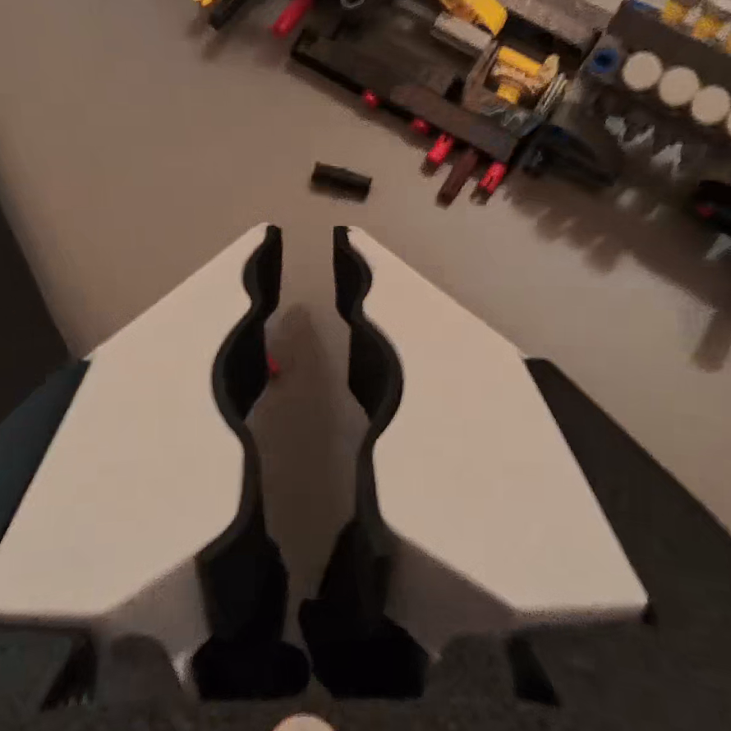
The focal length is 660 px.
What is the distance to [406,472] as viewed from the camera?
0.080 m

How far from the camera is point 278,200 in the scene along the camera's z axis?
0.583 ft

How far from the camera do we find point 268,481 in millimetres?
166

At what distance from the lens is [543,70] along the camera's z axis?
176 millimetres

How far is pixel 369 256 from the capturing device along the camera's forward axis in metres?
0.118

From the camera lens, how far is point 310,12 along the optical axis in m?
0.183

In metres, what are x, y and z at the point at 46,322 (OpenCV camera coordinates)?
(-0.082, -0.012, 0.161)

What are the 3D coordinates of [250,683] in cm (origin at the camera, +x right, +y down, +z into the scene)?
(-2.8, 7.2, 15.8)

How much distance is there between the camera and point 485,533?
74mm

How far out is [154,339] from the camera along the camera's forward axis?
0.097 meters

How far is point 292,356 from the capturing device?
0.171 m
